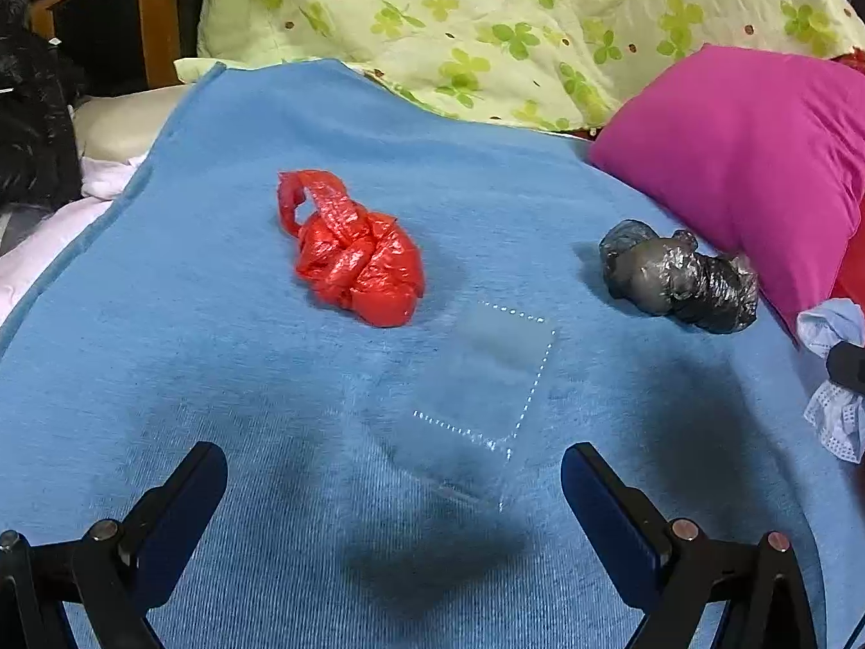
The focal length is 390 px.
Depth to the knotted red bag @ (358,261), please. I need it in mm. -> 202 mm.
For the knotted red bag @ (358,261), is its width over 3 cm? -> Yes.
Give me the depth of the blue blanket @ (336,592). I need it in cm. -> 12.0 cm.
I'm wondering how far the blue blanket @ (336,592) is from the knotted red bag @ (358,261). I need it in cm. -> 15.5 cm.
